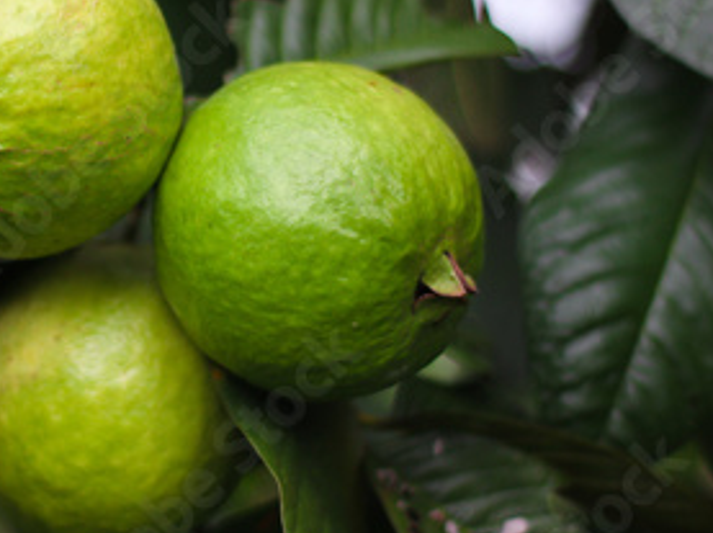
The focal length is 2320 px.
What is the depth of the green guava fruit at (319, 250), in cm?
43.5
